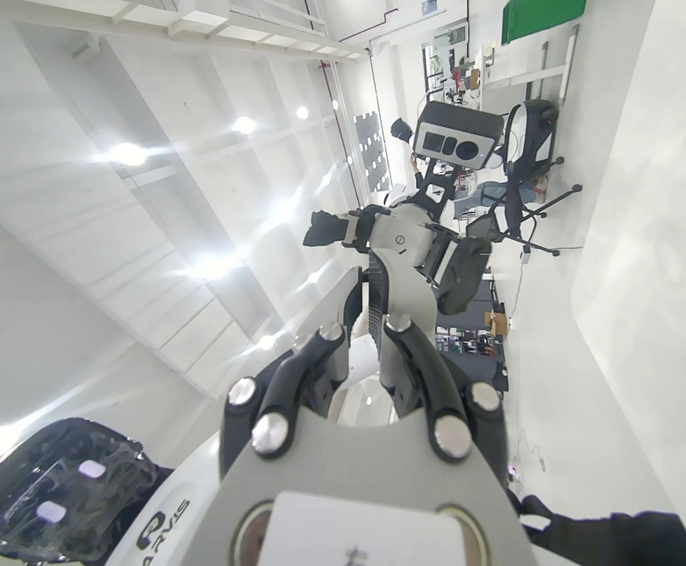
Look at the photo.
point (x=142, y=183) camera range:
2.70 m
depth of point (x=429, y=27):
4.72 m
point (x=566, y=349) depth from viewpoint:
1.95 m
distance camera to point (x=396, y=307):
0.09 m
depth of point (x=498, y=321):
3.96 m
